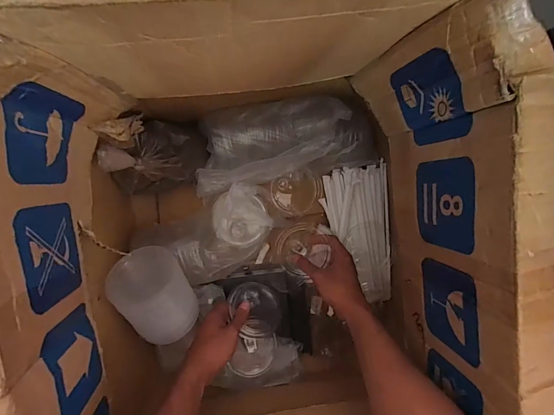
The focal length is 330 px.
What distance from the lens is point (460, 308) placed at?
314 millimetres

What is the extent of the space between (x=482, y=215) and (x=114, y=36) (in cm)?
31.5

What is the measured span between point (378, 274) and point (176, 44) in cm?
49.5

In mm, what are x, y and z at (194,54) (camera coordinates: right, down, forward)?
(-69, -127, 270)

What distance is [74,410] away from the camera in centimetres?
28.9

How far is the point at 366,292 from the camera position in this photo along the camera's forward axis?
58.0cm

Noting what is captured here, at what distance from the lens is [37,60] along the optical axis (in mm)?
239

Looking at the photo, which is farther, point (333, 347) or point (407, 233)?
point (333, 347)

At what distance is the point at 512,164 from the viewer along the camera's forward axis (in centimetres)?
23.7

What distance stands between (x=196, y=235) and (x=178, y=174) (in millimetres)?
99

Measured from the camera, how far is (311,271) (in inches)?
20.47

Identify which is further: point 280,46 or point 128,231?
point 128,231

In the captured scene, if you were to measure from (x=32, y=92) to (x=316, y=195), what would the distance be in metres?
0.436

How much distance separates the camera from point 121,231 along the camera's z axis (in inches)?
21.40

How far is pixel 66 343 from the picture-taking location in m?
0.297

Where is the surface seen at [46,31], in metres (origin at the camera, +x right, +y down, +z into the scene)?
(-0.149, -0.115, 0.211)

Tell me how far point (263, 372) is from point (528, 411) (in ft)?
1.256

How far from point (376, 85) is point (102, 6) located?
0.286 metres

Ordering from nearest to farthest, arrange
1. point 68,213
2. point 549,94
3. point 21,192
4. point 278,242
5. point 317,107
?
point 549,94
point 21,192
point 68,213
point 317,107
point 278,242

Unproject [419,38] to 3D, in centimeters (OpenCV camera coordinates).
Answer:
(12.5, -14.9, 28.7)

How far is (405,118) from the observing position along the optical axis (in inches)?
14.25

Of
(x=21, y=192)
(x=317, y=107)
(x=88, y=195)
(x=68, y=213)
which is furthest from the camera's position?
(x=317, y=107)

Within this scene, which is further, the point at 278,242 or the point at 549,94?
the point at 278,242
